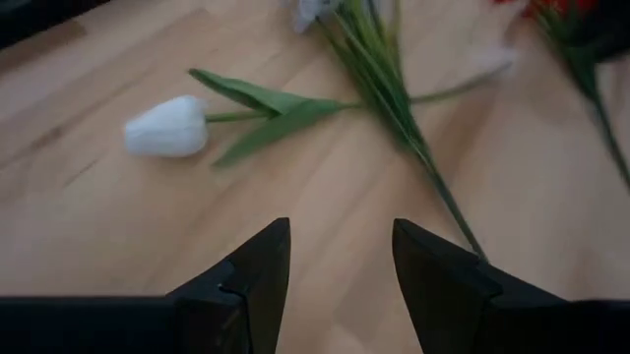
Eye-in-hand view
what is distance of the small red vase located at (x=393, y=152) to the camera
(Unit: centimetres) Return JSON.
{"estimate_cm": null}
